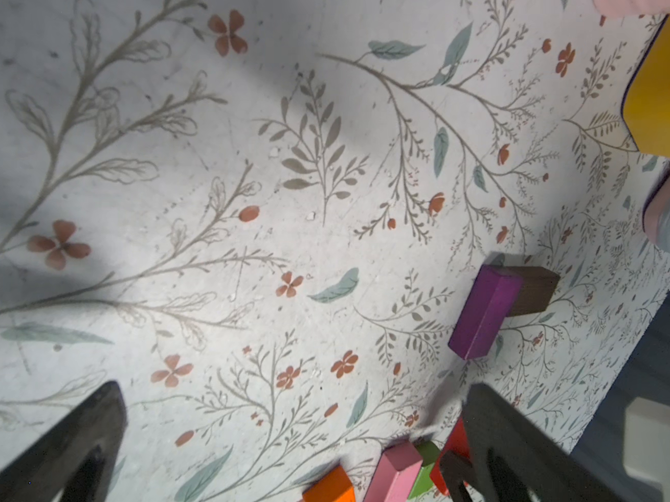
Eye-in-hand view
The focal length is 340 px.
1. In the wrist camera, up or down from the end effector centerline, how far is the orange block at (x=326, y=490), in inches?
5.9 down
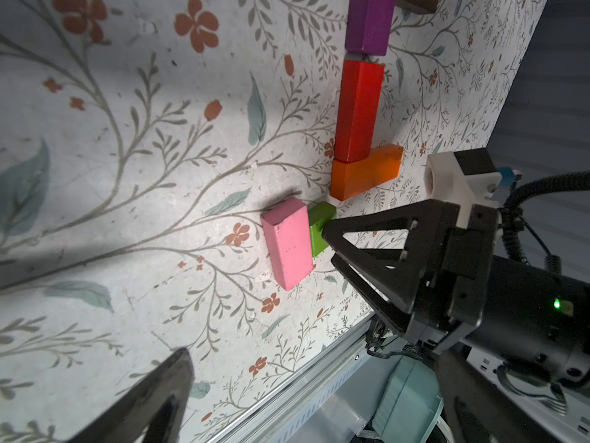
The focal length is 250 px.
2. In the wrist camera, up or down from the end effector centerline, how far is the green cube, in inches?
0.4 up
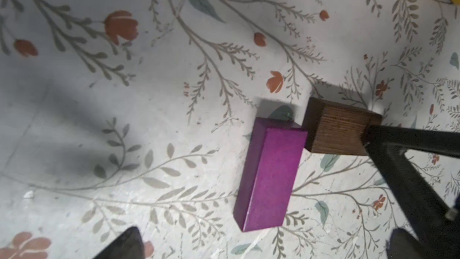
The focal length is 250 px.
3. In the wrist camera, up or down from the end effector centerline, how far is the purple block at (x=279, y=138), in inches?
0.4 up
